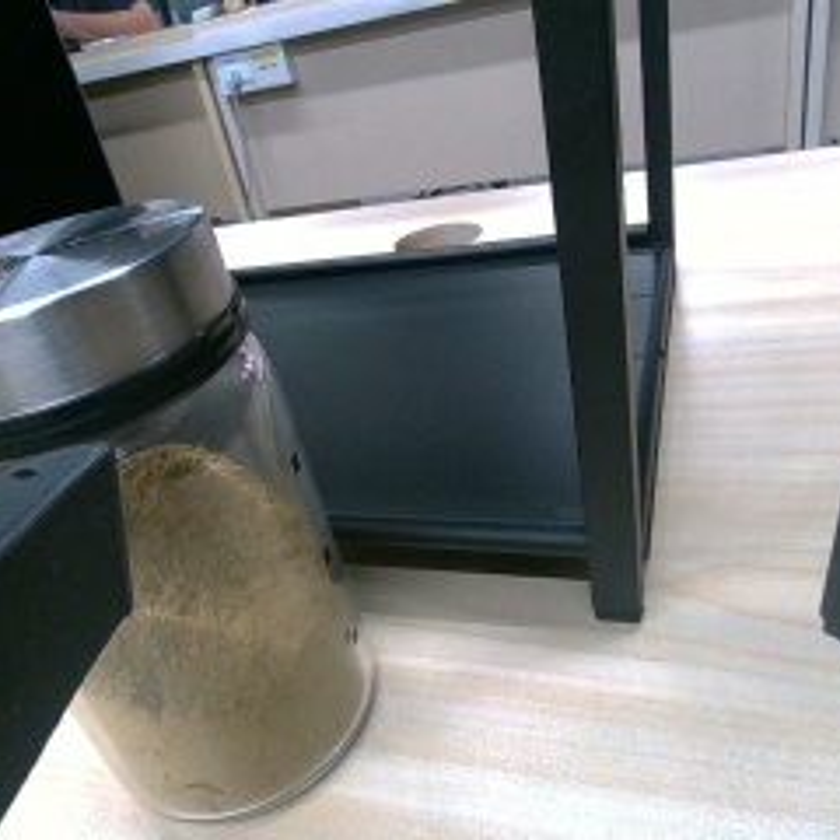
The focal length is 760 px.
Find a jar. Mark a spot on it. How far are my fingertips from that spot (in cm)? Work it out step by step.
Where the fingertips would meet: pixel (462, 465), depth ≈ 11.2 cm
Jar: pixel (64, 341), depth ≈ 7.8 cm
Ahead = object depth − fingertip depth = 7.8 − 11.2 = -3.4 cm
Right of the fingertips ≈ -4.3 cm
Down from the fingertips ≈ -1.5 cm
Distance = √(ahead² + right² + down²) = √((-3.4)² + (-4.3)² + (-1.5)²) = 5.7 cm
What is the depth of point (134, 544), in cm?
8.9
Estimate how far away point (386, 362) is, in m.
0.208
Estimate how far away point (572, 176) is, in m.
0.092
